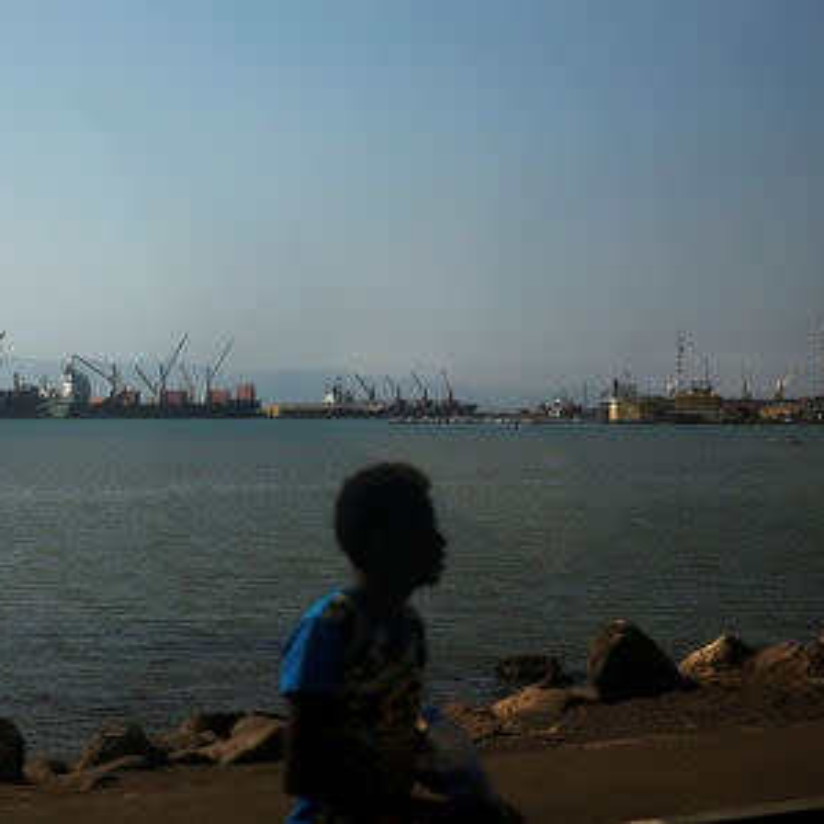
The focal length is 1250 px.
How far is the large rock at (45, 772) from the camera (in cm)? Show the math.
Edge pixels: (24, 774), (69, 766)
True size ≈ 32.4 cm
Size in pixels = √((69 - 24)² + (774 - 766)²) = 46 px
Depth = focal length · true size / size in pixels = 1250 · 32.4 / 46 = 880.4 cm
